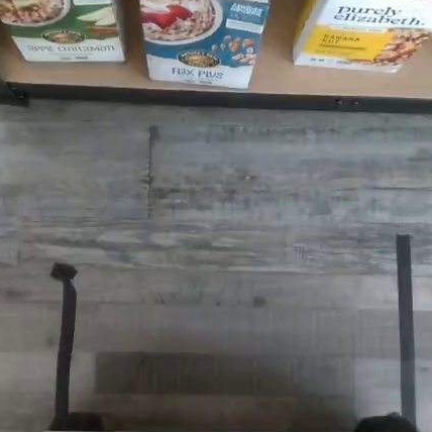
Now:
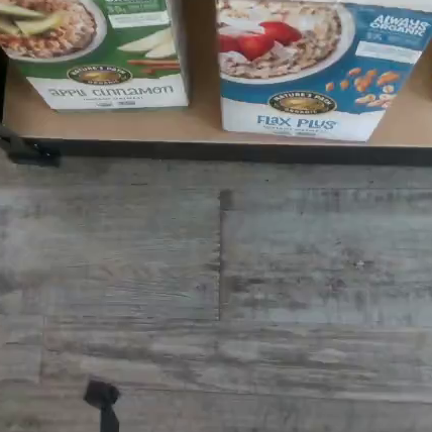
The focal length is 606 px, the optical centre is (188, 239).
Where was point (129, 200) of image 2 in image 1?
[82, 132]
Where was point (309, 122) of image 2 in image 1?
[206, 73]
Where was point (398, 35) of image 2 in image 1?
[247, 16]
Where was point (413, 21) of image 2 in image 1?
[253, 7]
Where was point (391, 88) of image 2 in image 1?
[251, 49]
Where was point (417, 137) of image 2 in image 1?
[281, 87]
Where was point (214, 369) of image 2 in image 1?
[145, 253]
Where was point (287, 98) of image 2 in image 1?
[189, 55]
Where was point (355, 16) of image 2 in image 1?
[221, 3]
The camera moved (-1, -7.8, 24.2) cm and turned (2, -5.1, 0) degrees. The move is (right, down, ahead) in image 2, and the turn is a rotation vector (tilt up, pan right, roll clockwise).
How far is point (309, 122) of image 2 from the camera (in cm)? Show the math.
Match in image 1: (206, 73)
Lens distortion: small
Without the rotation = (206, 73) rotated by (-2, 5.1, 0) degrees = (260, 95)
Shift in x = 260 - 309 = -49 px
Pixels from centre = 260 - 188 = 72 px
Depth = (focal length * move right - pixels from centre * move ahead) / shift = (606 * (-1) - 72 * 24.2) / (-49) = (-606 - 1742.4) / (-49) = -2348.4 / (-49) = 47.9 cm
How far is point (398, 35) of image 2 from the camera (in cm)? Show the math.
Match in image 1: (247, 16)
Lens distortion: small
Without the rotation = (247, 16) rotated by (-2, 5.1, 0) degrees = (301, 37)
Shift in x = 301 - 398 = -97 px
Pixels from centre = 301 - 188 = 113 px
Depth = (focal length * move right - pixels from centre * move ahead) / shift = (606 * (-1) - 113 * 24.2) / (-97) = (-606 - 2734.6) / (-97) = -3340.6 / (-97) = 34.4 cm
